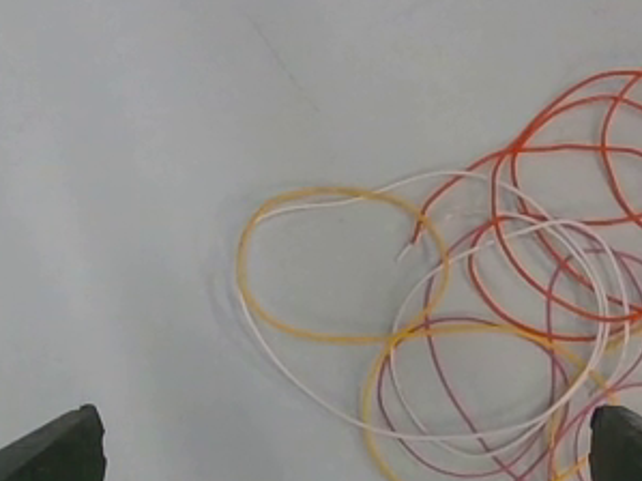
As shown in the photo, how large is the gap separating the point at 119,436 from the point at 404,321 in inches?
5.23

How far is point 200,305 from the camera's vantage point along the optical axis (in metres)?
0.37

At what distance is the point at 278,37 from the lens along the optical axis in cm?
39.5

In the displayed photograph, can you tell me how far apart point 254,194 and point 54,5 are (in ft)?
0.45

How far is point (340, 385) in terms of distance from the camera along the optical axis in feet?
1.15

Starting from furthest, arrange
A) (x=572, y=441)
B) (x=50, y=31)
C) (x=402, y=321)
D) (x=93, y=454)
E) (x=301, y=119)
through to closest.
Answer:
(x=50, y=31) → (x=301, y=119) → (x=402, y=321) → (x=572, y=441) → (x=93, y=454)

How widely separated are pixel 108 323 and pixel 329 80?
14.6 cm

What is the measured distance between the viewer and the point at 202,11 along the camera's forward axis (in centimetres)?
40.4

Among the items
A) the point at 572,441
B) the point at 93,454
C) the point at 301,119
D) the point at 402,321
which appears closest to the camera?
the point at 93,454

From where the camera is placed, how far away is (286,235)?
0.37 meters

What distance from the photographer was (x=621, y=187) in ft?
1.17

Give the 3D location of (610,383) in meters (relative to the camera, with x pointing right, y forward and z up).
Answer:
(0.119, 0.336, -0.059)

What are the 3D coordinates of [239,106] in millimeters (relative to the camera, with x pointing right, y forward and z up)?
(-36, 389, 60)

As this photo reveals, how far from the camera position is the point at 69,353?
371 mm

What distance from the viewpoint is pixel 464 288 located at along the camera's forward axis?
35.4 cm

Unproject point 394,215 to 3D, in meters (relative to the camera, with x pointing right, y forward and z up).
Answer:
(0.032, 0.367, 0.010)

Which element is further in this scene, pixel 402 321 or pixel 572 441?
pixel 402 321

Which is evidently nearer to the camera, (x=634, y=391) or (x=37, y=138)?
(x=634, y=391)

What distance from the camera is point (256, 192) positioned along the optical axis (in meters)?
0.38

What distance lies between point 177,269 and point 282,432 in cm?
8.6

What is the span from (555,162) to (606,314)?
0.07 meters

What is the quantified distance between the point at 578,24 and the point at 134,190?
0.693 ft
